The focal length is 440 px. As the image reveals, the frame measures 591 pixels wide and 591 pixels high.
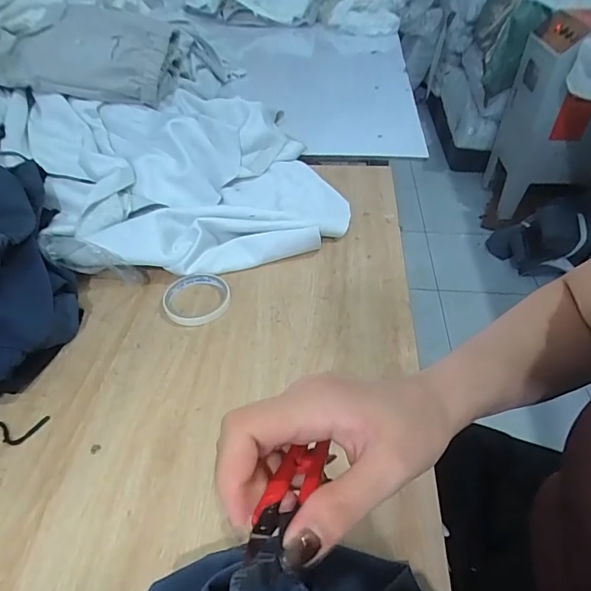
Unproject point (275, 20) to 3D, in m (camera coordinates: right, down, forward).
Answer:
(-0.070, -0.959, 1.532)

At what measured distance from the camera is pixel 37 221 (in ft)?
1.909

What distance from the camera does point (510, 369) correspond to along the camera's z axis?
277 millimetres

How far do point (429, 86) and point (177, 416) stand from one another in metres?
2.679

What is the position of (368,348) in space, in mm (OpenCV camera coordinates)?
(88, 65, 535)

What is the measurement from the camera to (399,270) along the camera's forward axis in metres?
0.623

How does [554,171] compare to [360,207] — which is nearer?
[360,207]

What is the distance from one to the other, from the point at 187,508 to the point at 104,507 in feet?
0.253

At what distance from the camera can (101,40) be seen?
0.783 m

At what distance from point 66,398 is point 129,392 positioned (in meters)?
0.072

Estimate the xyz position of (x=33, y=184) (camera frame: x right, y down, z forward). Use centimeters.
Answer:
(-35.6, -15.1, 59.2)

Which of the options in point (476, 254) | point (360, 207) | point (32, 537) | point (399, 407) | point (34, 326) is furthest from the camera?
point (476, 254)

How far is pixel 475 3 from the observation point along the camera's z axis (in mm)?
2242

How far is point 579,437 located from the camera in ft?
0.819

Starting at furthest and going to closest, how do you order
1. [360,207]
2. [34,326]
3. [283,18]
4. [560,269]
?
[560,269] > [283,18] > [360,207] > [34,326]

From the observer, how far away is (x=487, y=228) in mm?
1996

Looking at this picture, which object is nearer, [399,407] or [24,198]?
[399,407]

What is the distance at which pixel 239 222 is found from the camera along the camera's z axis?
0.654 metres

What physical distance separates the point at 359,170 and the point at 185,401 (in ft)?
1.854

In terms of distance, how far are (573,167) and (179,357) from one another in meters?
1.798

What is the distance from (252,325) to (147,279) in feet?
0.585

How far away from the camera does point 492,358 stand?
0.918 ft

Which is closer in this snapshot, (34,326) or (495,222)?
(34,326)
